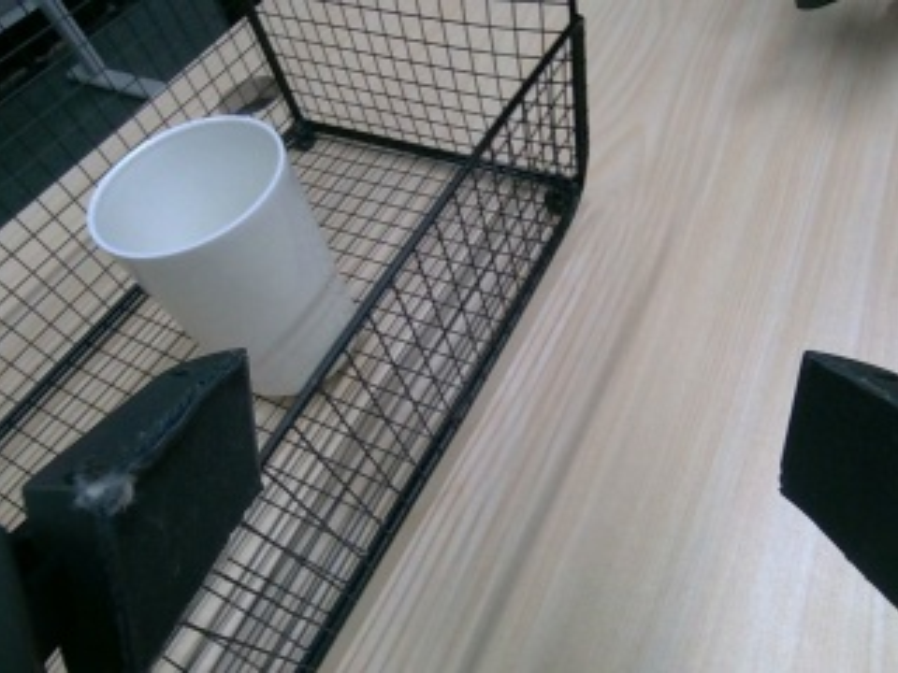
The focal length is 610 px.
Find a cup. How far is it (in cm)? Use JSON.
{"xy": [220, 236], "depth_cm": 19.3}
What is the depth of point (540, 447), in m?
0.254
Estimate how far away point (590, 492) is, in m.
0.240
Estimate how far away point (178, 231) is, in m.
0.253
